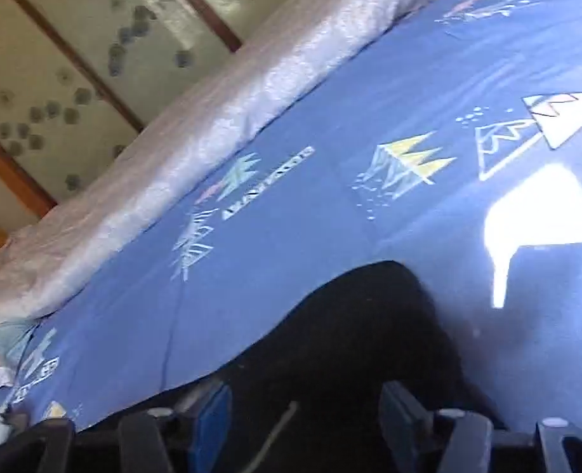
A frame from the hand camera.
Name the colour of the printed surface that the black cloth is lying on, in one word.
Blue

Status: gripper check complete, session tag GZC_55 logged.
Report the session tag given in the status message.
GZC_55

need distance the blue bedsheet located at (438, 228) to the spot located at (248, 82)
That's roughly 683 millimeters.

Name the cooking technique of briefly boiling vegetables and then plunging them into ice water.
Blanching

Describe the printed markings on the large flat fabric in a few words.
Zigzags, triangles and tree-like shapes

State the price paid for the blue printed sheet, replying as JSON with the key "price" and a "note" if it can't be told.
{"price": null, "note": "can't tell from the photo"}

